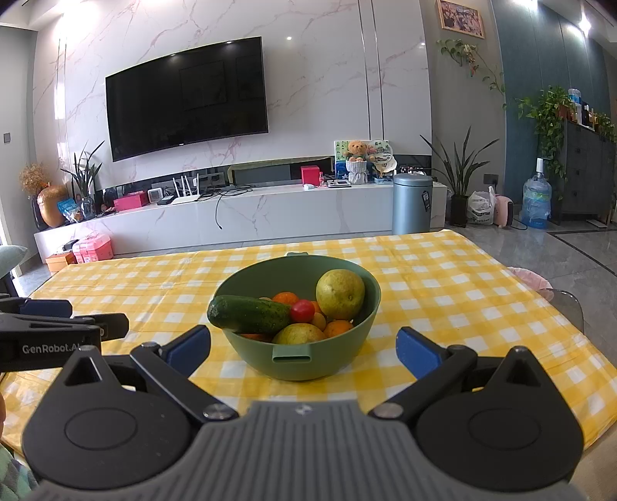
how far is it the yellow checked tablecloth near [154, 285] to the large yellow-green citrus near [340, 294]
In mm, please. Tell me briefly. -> My estimate is 413 millimetres.
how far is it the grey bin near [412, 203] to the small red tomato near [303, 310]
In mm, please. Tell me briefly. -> My estimate is 1486 millimetres.
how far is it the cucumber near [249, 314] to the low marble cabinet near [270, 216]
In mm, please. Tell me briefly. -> My estimate is 1636 millimetres.
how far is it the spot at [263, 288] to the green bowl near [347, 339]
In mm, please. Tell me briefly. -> My estimate is 181 millimetres.
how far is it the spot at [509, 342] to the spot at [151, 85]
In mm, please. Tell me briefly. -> My estimate is 2325 millimetres.
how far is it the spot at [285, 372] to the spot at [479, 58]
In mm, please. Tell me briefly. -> My estimate is 2666 millimetres.
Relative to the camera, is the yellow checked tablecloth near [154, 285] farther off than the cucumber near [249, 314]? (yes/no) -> Yes.
